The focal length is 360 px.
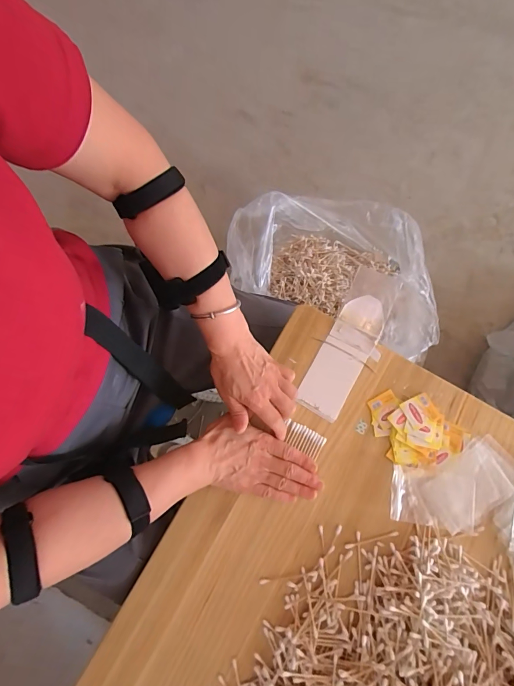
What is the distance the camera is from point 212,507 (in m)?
0.466

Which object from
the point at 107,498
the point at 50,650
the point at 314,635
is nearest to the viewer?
the point at 107,498

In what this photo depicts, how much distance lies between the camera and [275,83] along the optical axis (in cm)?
132.8

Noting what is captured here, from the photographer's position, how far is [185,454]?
1.336 feet

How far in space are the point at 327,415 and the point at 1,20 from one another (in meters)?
0.456

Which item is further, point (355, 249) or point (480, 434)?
point (355, 249)

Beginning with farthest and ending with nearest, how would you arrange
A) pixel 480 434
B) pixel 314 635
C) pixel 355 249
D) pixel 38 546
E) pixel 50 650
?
pixel 355 249
pixel 50 650
pixel 480 434
pixel 314 635
pixel 38 546

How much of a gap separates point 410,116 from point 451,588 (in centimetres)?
134.1

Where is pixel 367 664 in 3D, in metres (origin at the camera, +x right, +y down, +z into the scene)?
(0.121, 0.351, 0.396)

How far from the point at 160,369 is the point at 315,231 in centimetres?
63.9

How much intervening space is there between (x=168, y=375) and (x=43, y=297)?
0.838ft

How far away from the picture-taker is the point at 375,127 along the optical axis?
1.261 meters

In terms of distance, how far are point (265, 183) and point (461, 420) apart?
39.94 inches

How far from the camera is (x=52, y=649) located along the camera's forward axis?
67.9 centimetres

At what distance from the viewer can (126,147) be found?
311 millimetres

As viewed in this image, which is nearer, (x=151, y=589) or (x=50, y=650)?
(x=151, y=589)

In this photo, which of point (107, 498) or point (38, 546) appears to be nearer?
point (38, 546)

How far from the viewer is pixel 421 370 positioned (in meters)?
0.491

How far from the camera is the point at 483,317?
1040 mm

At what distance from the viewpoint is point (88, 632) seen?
741mm

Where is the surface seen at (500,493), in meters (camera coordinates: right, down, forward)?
(0.301, 0.185, 0.447)

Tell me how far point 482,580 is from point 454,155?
4.044 ft

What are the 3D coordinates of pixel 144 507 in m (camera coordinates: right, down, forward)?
(-0.110, 0.161, 0.356)
